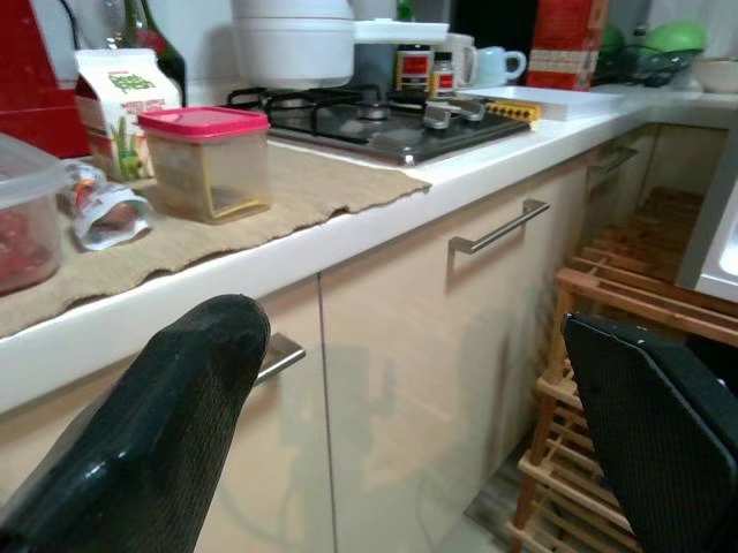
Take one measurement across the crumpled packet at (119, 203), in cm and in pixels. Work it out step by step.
True span ≈ 4.3 cm
Edges: (73, 208), (146, 201)
Apparent span = √((146 − 73)² + (208 − 201)²) = 73 px
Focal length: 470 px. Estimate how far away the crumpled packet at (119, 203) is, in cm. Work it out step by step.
Distance = focal length × true span / apparent span = 470 × 4.3 / 73 = 27.7 cm
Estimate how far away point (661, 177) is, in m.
0.946
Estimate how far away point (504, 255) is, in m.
0.630
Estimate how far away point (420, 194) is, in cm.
41.2
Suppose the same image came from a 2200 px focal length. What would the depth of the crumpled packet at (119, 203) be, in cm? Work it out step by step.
Distance = focal length × true span / apparent span = 2200 × 4.3 / 73 = 129.6 cm
